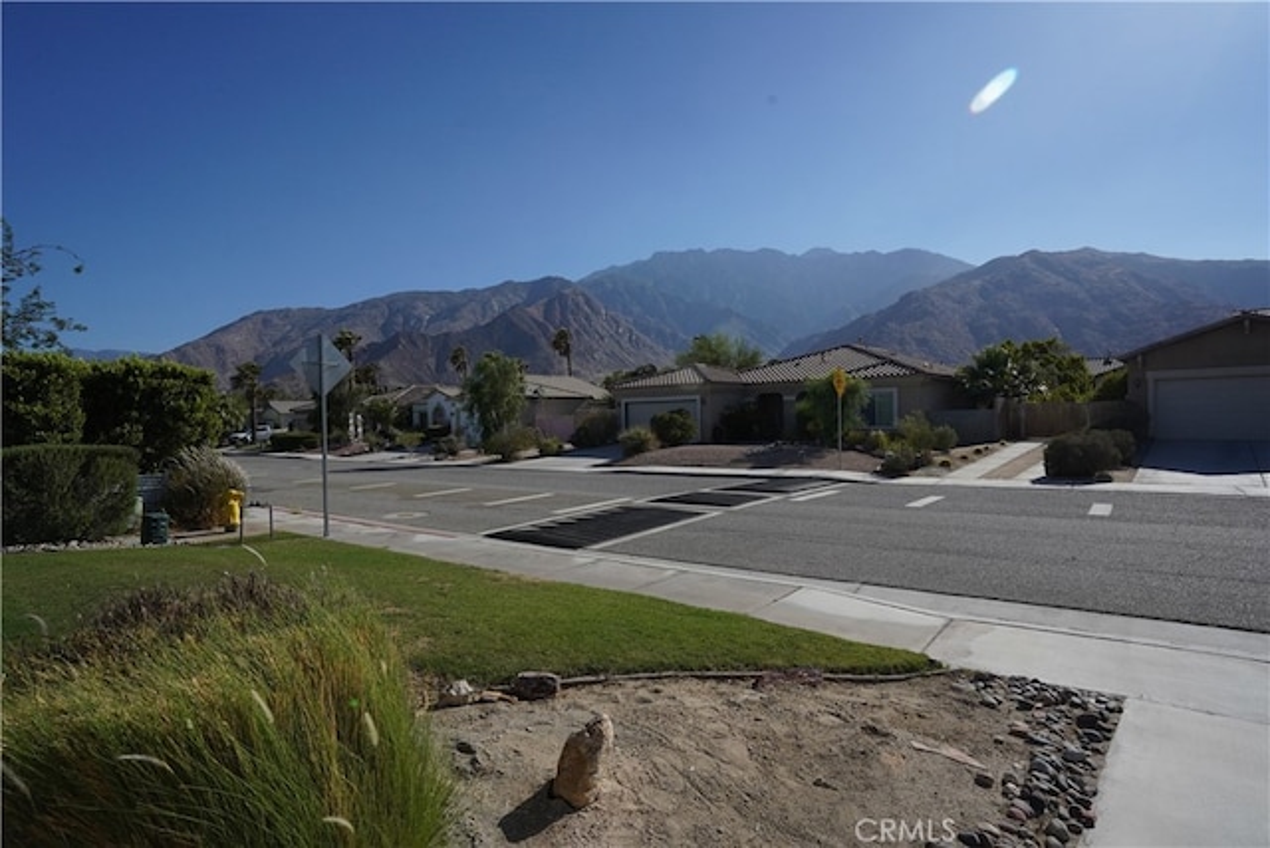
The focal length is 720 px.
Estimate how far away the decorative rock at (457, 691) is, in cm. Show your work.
Edges: (436, 699), (477, 693)
True size ≈ 27.5 cm
Size in the image = √((477 - 436)² + (699 - 693)²) = 41 px
Depth = focal length · true size / size in the image = 720 · 27.5 / 41 = 482.9 cm
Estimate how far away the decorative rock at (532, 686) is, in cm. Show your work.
Edges: (511, 686), (561, 686)
True size ≈ 34.5 cm
Size in the image = 561 - 511 = 50 px
Depth = focal length · true size / size in the image = 720 · 34.5 / 50 = 496.8 cm
